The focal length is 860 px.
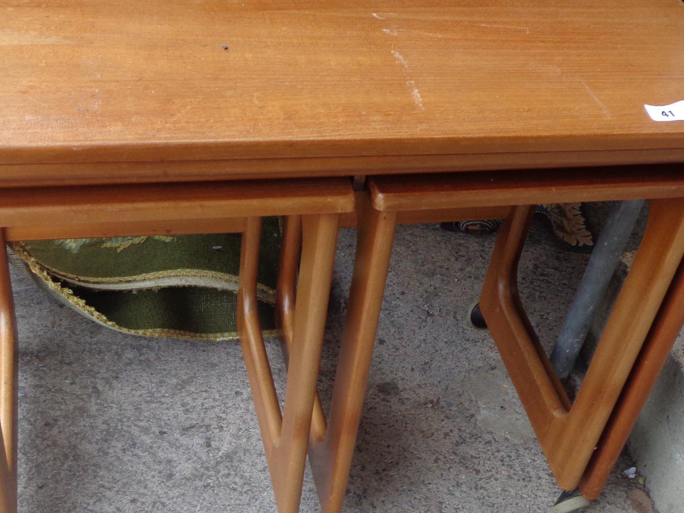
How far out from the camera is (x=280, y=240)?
6.20ft

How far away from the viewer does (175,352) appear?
1680mm

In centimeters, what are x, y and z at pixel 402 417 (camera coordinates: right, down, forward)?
(11, 30, 162)

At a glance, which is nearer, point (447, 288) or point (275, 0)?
point (275, 0)

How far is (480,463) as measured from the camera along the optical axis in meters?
1.56

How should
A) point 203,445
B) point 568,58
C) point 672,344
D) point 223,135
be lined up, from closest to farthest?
1. point 223,135
2. point 568,58
3. point 672,344
4. point 203,445

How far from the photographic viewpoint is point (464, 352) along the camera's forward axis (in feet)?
5.81

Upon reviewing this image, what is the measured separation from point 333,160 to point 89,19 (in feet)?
1.16

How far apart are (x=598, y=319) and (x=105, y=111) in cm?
116

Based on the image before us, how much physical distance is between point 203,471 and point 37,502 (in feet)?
0.90

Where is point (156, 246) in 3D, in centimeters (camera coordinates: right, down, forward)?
(-39, -2, 177)

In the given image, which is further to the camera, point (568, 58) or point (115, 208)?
point (568, 58)

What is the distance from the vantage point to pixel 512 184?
0.99m

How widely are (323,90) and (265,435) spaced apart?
728mm

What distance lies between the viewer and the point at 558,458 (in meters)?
1.49

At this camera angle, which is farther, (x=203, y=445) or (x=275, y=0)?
(x=203, y=445)

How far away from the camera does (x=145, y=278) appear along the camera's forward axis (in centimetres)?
171

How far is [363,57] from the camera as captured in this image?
992mm

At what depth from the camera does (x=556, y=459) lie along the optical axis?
1.50 metres

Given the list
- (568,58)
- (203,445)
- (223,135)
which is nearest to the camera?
(223,135)

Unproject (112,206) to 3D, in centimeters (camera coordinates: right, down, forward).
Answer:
(-24, -5, 86)

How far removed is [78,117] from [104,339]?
3.07 ft

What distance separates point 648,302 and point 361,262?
16.7 inches
